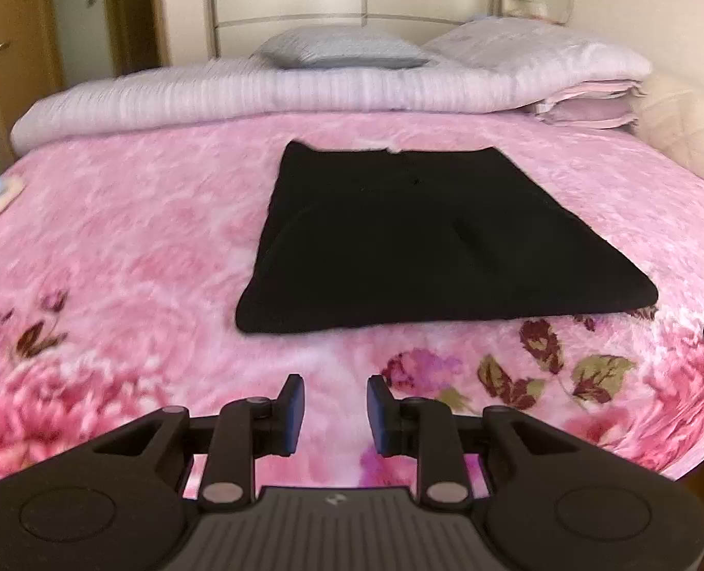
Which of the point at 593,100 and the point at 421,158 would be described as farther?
the point at 593,100

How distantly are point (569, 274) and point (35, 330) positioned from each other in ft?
1.826

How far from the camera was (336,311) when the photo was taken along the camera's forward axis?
31.2cm

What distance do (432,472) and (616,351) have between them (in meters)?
0.329

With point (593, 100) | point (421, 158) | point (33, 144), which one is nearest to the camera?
point (421, 158)

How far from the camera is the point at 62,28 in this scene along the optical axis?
207.5 cm

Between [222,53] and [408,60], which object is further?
[222,53]

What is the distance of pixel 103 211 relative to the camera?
50.8cm

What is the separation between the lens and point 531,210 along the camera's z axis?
0.460 m

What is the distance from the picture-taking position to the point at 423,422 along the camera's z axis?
0.087 m

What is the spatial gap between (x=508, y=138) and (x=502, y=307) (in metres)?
0.626

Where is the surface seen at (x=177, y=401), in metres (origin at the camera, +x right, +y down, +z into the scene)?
(-0.128, 0.086, 0.252)

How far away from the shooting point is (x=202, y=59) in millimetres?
1851

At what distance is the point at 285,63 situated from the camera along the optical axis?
886 mm

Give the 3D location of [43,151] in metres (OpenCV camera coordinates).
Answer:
(-0.860, -0.383, 0.769)

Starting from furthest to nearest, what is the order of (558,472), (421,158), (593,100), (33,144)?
1. (593,100)
2. (33,144)
3. (421,158)
4. (558,472)

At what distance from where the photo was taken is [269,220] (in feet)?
1.453

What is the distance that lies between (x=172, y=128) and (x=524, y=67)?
0.936 m

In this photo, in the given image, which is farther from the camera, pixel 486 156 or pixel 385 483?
pixel 486 156

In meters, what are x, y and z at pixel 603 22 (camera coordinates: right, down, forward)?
(1.153, -1.186, 1.134)

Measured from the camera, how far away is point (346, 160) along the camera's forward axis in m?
0.607

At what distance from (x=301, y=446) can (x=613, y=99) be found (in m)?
1.347

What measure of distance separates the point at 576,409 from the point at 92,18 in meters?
3.917
